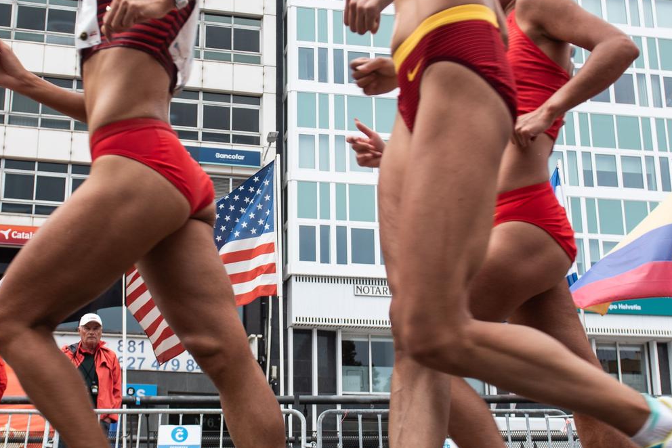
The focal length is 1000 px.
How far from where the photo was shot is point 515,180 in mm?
3476

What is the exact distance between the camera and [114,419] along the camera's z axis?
29.3 feet

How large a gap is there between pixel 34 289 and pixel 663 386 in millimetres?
34460

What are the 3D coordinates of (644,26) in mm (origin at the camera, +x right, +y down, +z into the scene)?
(11480, -7389, 38157)

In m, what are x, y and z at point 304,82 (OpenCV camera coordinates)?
(-1.08, -4.84, 34.09)

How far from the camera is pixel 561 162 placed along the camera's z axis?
3566cm

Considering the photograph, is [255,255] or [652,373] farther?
[652,373]

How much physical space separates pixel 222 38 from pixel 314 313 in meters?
9.73

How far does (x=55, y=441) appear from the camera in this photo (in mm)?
8241

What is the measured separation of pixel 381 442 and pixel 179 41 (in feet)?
21.4

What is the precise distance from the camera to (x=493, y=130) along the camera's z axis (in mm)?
2514

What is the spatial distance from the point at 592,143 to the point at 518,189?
34.1 m

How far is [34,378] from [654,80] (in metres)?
37.5

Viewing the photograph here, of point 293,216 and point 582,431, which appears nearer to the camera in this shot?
point 582,431

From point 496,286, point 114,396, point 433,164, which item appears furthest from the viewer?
point 114,396

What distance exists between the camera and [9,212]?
29901 mm

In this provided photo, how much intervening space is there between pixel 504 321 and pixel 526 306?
0.13m

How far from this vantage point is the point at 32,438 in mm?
9008

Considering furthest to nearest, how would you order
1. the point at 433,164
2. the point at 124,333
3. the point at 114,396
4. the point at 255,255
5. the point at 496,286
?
the point at 124,333 > the point at 255,255 > the point at 114,396 > the point at 496,286 > the point at 433,164

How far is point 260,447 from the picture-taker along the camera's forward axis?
300 cm

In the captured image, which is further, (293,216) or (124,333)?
(293,216)

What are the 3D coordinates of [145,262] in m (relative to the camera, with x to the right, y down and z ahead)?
(-0.58, 0.12, 3.02)

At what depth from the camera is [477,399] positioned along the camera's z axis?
11.2ft
